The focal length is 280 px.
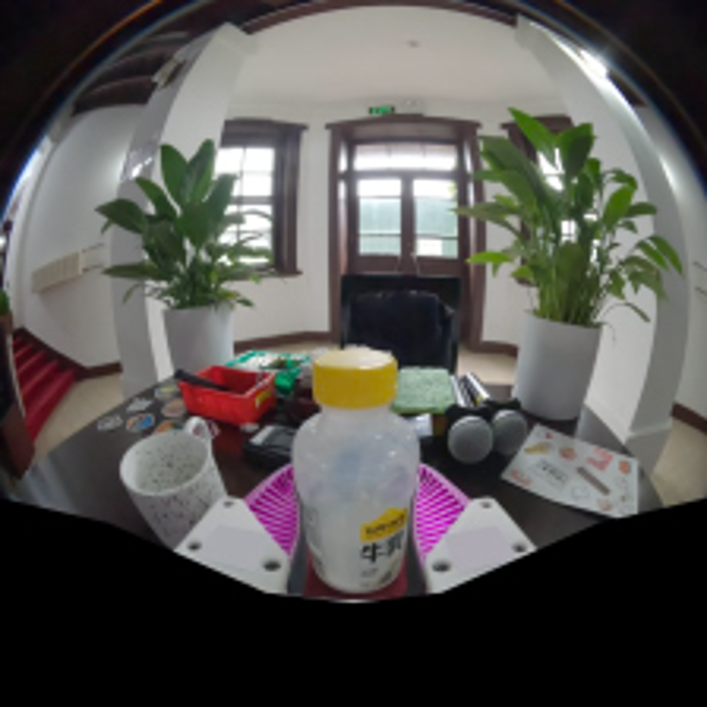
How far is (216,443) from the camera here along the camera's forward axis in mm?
325

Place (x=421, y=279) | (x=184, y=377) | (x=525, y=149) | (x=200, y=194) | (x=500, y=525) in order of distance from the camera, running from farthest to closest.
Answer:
(x=525, y=149)
(x=421, y=279)
(x=200, y=194)
(x=184, y=377)
(x=500, y=525)

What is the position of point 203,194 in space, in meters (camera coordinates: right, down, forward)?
(-0.296, -0.311, 0.415)

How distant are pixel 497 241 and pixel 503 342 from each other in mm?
1204

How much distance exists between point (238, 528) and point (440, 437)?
0.998ft

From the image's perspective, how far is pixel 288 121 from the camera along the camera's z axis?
2667mm

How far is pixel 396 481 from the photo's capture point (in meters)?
0.099

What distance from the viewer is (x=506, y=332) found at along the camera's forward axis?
9.685ft

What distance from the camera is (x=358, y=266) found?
3536 millimetres

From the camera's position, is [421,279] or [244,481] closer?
[244,481]

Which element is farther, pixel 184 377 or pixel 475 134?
pixel 475 134

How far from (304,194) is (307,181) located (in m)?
0.180

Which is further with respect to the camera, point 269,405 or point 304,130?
point 304,130

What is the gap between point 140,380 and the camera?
110.8 centimetres

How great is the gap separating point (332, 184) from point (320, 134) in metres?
0.831

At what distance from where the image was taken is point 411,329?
0.831 meters

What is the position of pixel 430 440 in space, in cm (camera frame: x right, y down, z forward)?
(8.6, 9.8, 29.1)

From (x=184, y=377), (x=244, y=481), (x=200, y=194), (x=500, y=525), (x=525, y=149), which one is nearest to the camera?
(x=500, y=525)

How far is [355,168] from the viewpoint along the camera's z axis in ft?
10.161

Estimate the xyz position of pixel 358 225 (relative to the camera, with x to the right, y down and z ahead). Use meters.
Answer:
(0.053, -1.660, 3.359)

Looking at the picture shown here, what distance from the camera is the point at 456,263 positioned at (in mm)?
3212

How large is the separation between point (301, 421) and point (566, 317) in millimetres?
439

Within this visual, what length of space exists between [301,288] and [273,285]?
382 millimetres
